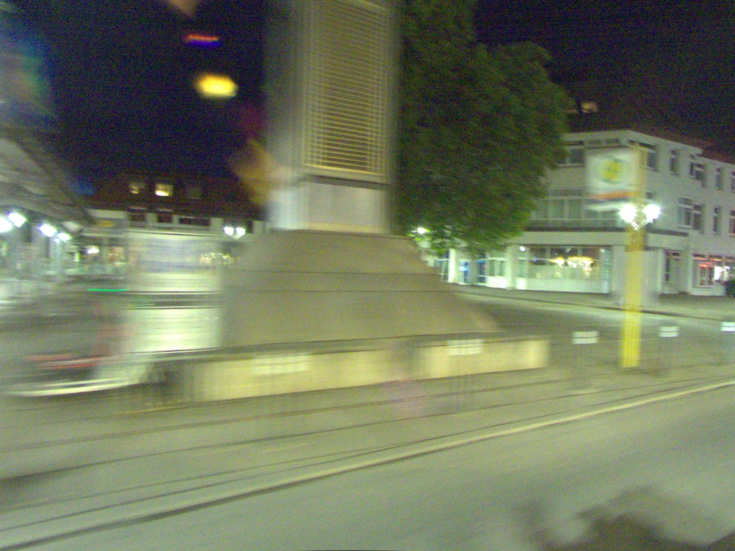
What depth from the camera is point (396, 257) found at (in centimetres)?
735

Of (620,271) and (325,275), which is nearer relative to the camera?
(325,275)

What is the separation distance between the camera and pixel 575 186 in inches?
1326

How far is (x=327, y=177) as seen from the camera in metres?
7.51

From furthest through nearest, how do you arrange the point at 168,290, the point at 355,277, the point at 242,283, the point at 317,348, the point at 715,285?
the point at 715,285, the point at 355,277, the point at 242,283, the point at 317,348, the point at 168,290

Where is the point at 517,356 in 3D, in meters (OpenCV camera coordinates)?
(2.31, 1.21, 7.07)

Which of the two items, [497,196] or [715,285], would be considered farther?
[715,285]

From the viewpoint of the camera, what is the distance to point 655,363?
24.7 ft

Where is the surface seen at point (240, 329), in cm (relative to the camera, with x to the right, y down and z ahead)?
(-151, 61, 530)

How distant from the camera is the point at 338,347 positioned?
18.3ft

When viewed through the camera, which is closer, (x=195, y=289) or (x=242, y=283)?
(x=195, y=289)

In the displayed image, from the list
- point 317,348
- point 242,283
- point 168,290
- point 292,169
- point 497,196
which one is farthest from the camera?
point 497,196

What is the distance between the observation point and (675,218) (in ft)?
118

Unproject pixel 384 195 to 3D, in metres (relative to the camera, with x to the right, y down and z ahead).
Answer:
(0.29, -1.35, 7.97)

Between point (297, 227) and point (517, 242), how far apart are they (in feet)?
103

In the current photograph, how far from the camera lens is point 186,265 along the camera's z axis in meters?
4.55

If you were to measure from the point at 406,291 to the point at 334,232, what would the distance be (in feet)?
4.73

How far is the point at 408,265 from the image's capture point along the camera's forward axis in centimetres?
735

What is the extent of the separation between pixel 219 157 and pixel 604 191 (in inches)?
258

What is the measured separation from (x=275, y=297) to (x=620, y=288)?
5.77 metres

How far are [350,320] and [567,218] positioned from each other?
99.3ft

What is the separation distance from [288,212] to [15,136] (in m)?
4.79

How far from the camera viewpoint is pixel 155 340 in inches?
174
